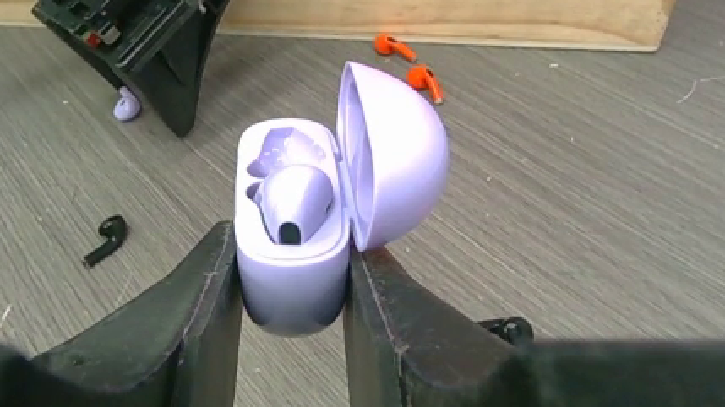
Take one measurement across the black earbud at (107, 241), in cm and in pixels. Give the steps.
True size ≈ 2.9 cm
Endpoints: (96, 264), (121, 215)
Size in pixels = √((121 − 96)² + (264 − 215)²) = 55 px
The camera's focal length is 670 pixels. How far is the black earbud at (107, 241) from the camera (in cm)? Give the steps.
Distance from the camera = focal length × true size ÷ size in pixels = 670 × 2.9 ÷ 55 = 35.3 cm
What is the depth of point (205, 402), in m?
0.09
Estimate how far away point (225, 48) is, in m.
0.49
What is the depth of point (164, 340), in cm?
8.3
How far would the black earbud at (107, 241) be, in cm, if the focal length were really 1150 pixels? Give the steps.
Distance from the camera = focal length × true size ÷ size in pixels = 1150 × 2.9 ÷ 55 = 60.6 cm
